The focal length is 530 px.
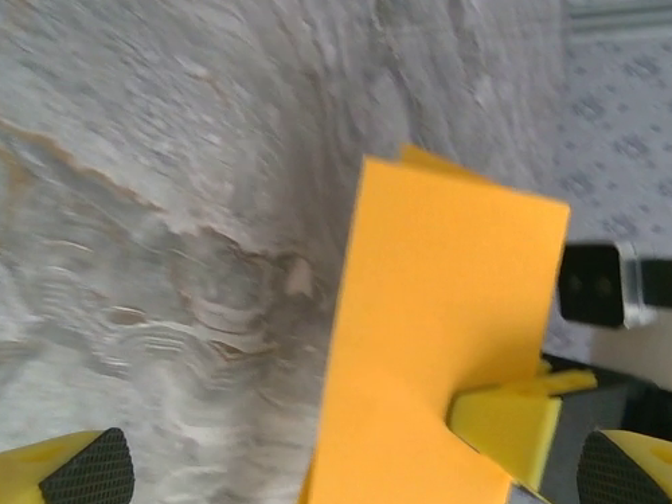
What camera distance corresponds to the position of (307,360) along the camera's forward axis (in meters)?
0.259

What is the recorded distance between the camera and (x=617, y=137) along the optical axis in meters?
0.728

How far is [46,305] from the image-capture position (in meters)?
0.144

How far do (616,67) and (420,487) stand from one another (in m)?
0.736

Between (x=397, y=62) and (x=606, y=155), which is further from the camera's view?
(x=606, y=155)

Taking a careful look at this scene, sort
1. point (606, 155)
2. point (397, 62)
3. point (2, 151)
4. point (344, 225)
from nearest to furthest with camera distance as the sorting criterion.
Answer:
point (2, 151) < point (344, 225) < point (397, 62) < point (606, 155)

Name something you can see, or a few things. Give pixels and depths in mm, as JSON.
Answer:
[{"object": "paper", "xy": [434, 368], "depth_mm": 204}]

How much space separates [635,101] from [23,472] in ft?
2.725

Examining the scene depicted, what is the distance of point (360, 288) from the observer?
199 millimetres

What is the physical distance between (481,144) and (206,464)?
0.353 meters

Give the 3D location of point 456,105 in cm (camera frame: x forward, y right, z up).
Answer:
(39.2, 9.0, 10.9)

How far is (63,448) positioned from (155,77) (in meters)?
0.120

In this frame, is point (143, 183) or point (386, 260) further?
point (386, 260)

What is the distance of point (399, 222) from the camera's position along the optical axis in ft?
0.652

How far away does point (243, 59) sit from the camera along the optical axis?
0.198 meters

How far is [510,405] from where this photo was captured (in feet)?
0.633

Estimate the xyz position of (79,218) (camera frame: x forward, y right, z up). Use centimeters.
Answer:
(15.0, -7.2, 0.9)

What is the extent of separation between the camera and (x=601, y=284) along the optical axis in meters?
0.241
